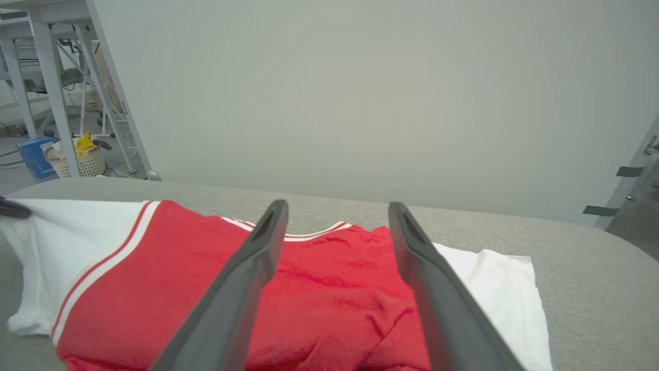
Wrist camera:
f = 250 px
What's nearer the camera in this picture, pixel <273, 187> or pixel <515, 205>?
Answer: pixel <515, 205>
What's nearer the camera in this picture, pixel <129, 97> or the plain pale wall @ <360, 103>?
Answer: the plain pale wall @ <360, 103>
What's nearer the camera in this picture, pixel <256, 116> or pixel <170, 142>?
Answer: pixel <256, 116>
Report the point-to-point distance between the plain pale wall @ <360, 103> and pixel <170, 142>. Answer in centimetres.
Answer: approx. 54.3 cm
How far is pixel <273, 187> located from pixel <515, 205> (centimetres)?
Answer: approx. 57.4 cm
